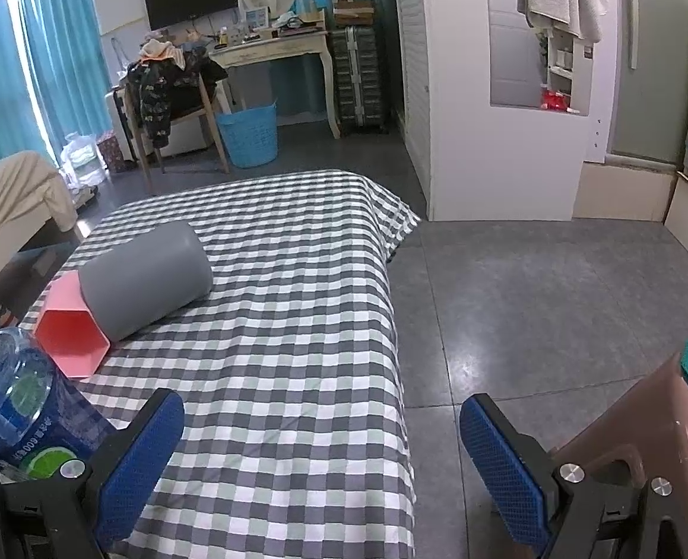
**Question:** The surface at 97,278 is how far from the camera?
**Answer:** 22.8 cm from the camera.

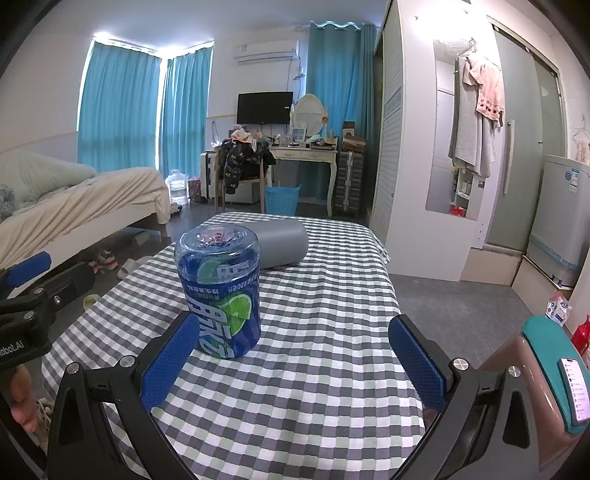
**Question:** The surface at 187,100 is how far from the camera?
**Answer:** 263.3 cm from the camera.

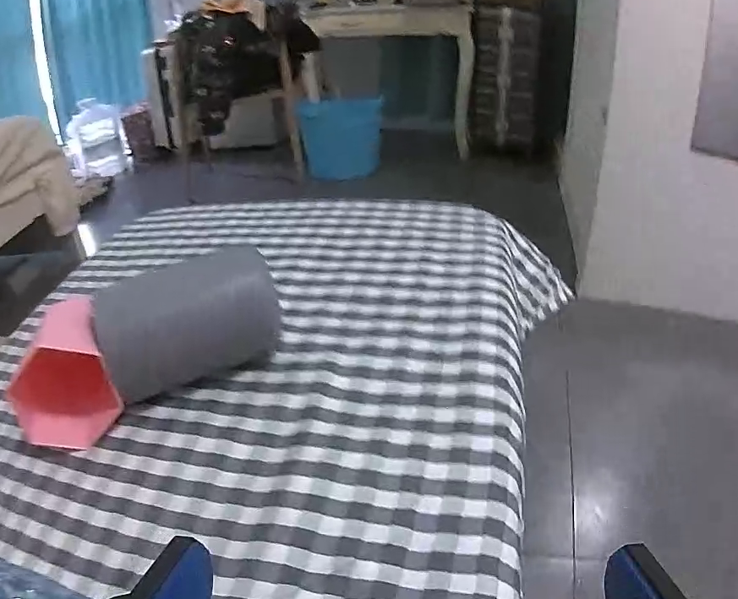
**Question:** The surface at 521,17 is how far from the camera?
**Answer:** 185.7 cm from the camera.

